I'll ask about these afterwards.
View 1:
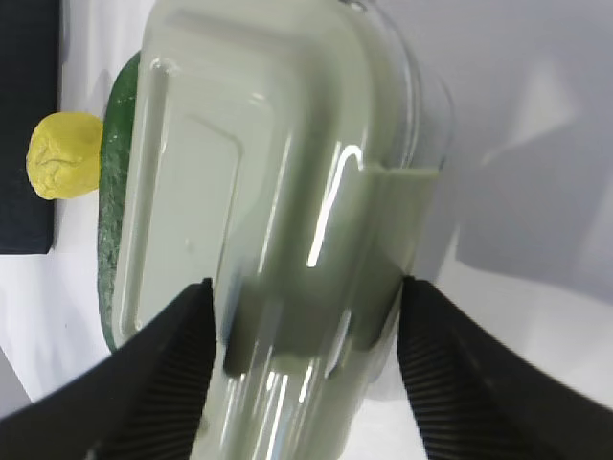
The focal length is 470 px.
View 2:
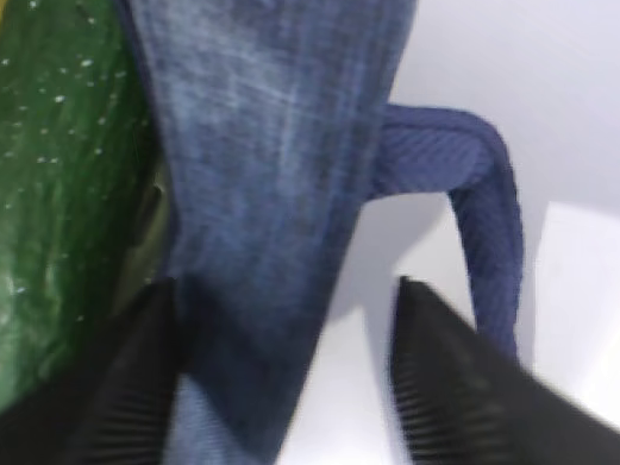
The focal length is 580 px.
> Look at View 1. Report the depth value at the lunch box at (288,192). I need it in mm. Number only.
101
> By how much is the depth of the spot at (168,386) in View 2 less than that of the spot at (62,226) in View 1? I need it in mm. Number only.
274
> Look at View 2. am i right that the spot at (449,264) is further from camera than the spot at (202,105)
Yes
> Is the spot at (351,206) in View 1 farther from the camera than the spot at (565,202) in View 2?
No
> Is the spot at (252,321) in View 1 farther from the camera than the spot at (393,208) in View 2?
No
